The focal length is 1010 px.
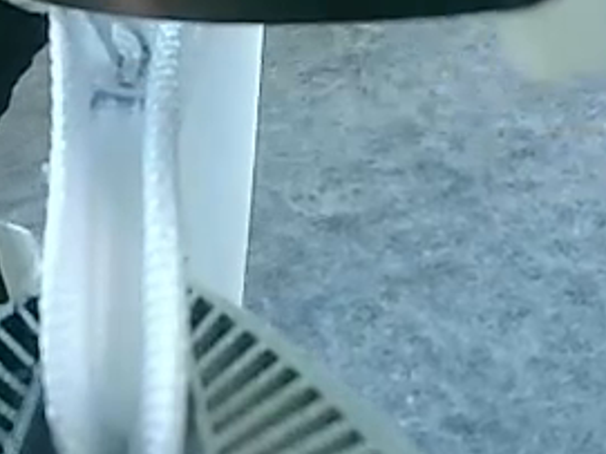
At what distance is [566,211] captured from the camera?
35.7cm

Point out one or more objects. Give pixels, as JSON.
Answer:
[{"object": "pouch", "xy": [150, 200]}]

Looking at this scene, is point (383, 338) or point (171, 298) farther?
point (383, 338)

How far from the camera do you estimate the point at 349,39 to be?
1.374 feet

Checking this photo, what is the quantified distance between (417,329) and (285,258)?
51 mm

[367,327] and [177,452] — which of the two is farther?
[367,327]

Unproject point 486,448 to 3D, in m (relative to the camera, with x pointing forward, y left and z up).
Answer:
(0.307, -0.051, -0.062)

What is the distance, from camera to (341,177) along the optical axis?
373 mm

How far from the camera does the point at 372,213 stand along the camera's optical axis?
1.189 ft

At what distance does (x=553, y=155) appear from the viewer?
372mm

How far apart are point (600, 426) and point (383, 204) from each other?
0.326 feet

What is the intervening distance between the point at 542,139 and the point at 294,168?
0.088 m

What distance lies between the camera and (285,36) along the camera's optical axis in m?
0.423

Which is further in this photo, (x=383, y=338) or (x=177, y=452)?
(x=383, y=338)

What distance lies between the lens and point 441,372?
1.059 feet

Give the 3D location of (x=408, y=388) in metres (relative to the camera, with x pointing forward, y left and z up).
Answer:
(0.320, -0.031, -0.048)

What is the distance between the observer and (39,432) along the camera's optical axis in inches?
4.18

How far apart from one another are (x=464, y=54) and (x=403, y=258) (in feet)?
0.333
